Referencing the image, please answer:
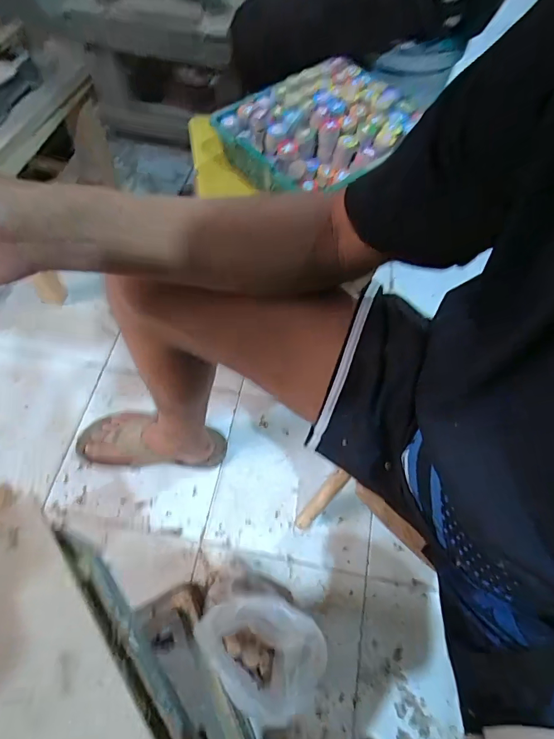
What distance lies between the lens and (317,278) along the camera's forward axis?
384mm

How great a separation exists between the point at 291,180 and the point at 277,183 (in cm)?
2.2

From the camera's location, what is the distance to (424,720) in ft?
2.17

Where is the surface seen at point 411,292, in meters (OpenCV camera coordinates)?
(0.151, -0.087, 0.477)

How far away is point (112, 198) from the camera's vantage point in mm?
282

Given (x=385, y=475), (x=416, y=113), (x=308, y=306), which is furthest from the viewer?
(x=416, y=113)

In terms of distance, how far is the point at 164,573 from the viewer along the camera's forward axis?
731mm

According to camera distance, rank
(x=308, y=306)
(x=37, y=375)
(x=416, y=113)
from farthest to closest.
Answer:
(x=37, y=375) → (x=416, y=113) → (x=308, y=306)

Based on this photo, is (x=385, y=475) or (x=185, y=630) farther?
(x=185, y=630)

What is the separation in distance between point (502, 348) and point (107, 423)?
2.452ft

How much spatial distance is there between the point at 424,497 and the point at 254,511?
0.48 m

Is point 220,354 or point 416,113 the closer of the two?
point 220,354

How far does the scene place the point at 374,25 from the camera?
1003 millimetres

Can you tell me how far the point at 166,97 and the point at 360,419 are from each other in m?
1.43

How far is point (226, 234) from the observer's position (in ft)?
1.07

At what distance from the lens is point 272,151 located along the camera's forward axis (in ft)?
2.15

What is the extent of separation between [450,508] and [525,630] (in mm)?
102

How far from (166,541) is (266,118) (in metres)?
0.72

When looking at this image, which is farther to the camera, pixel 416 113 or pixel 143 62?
pixel 143 62

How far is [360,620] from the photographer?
71.7 cm

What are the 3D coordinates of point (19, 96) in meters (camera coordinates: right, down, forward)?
(-0.462, -0.490, 0.764)

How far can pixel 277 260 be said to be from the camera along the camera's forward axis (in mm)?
354

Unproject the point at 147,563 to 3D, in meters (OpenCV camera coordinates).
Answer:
(-0.225, 0.337, 0.737)
